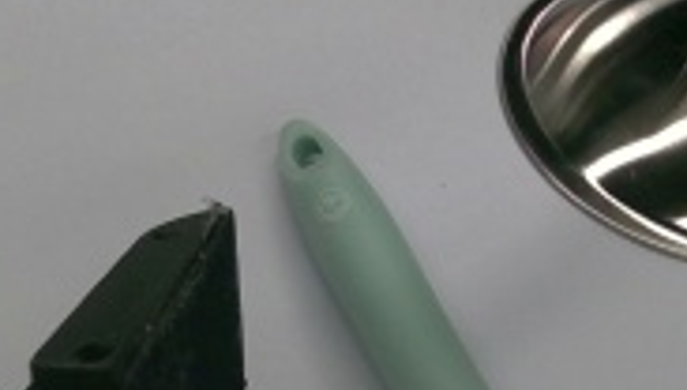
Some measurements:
**Question:** Is it the case that the spot at pixel x=39, y=335 lies farther from the camera than the spot at pixel x=568, y=121? (Y/N)
**Answer:** N

**Question:** I need to know which of the mint-green handle at x=392, y=313 and the spot at pixel x=80, y=331 is farther from the camera.
**Answer:** the mint-green handle at x=392, y=313

**Question:** what is distance of the spot at pixel x=632, y=103 to the camera
Measure in inches.
**Answer:** 11.0in

